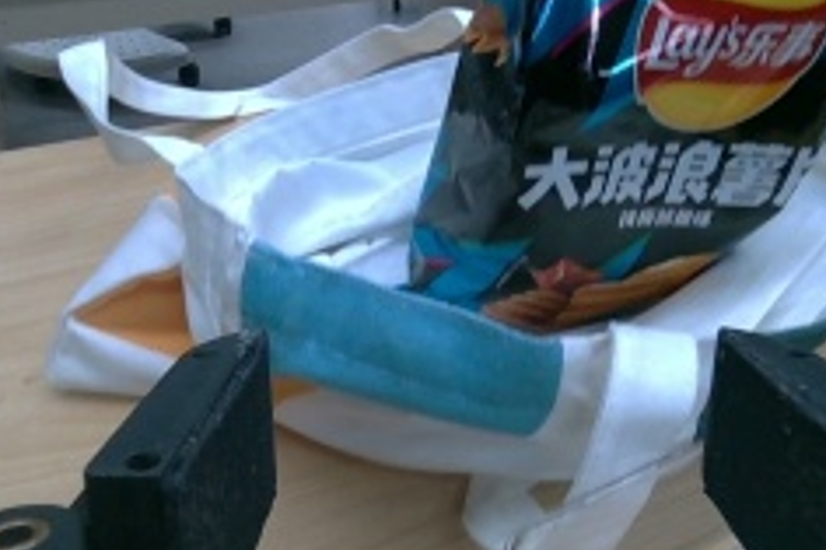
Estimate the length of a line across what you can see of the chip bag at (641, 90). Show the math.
True size ~ 12.1 cm
Edges: (476, 13), (806, 168)
Apparent size = sqrt((806 - 476)**2 + (168 - 13)**2) = 365 px
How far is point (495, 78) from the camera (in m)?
0.23
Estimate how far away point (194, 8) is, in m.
1.38
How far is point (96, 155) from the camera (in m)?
0.46
